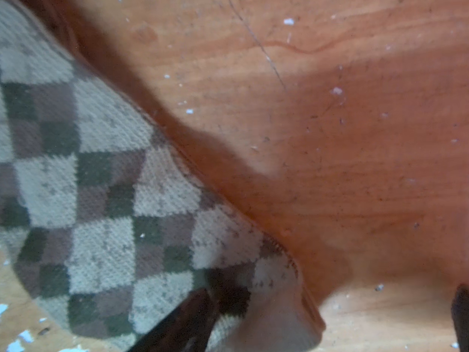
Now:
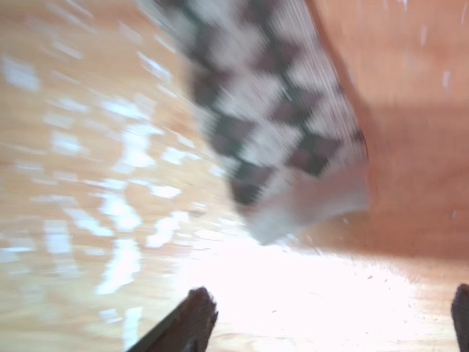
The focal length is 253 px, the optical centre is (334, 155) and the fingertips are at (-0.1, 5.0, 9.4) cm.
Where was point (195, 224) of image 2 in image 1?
[43, 342]
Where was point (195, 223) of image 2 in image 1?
[43, 341]
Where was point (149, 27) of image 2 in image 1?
out of view
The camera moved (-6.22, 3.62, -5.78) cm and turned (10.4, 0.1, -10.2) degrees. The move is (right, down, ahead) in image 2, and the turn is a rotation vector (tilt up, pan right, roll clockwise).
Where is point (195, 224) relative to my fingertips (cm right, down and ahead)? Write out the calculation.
Match in image 1: (43, 342)
Lens distortion: small
With the camera's turn undone = (43, 342) rotated by (-10.4, -0.1, 10.2) degrees = (-39, 357)
Parallax in x = -39 − 195 = -234 px
Pixels from centre = -39 − 334 = -373 px
Depth = (focal length × move right − pixels from centre × move ahead) ÷ parallax = (253 × (-6.22) − (-373) × (-5.78)) ÷ (-234) = (-1573.66 − 2155.94) ÷ (-234) = -3729.6 ÷ (-234) = 15.9 cm
Right of the camera ≈ -8.7 cm
Down from the camera ≈ 4.1 cm
From the fingertips = (right, down, depth) − fingertips = (-8.7, 4.1, 15.9) − (-0.1, 5.0, 9.4) = (-8.6, -0.9, 6.5) cm
Would closing now pinch that exact spot? no
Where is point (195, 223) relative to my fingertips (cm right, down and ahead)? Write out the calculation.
Match in image 1: (43, 341)
Lens distortion: small
With the camera's turn undone = (43, 341) rotated by (-10.4, -0.1, 10.2) degrees = (-39, 356)
Parallax in x = -39 − 195 = -234 px
Pixels from centre = -39 − 334 = -373 px
Depth = (focal length × move right − pixels from centre × move ahead) ÷ parallax = (253 × (-6.22) − (-373) × (-5.78)) ÷ (-234) = (-1573.66 − 2155.94) ÷ (-234) = -3729.6 ÷ (-234) = 15.9 cm
Right of the camera ≈ -8.8 cm
Down from the camera ≈ 4.0 cm
From the fingertips = (right, down, depth) − fingertips = (-8.8, 4.0, 15.9) − (-0.1, 5.0, 9.4) = (-8.7, -1.0, 6.5) cm
Would closing now pinch that exact spot? no
